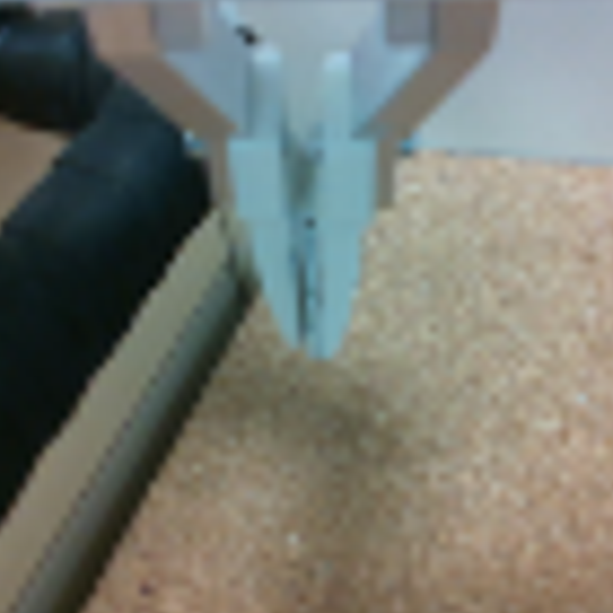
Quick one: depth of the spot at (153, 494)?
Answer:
31.9 centimeters
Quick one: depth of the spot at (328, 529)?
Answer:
29.9 centimeters
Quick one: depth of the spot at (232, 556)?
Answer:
29.9 centimeters
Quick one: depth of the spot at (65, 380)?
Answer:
17.5 centimeters
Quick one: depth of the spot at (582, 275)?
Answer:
35.4 centimeters
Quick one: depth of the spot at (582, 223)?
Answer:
37.4 centimeters
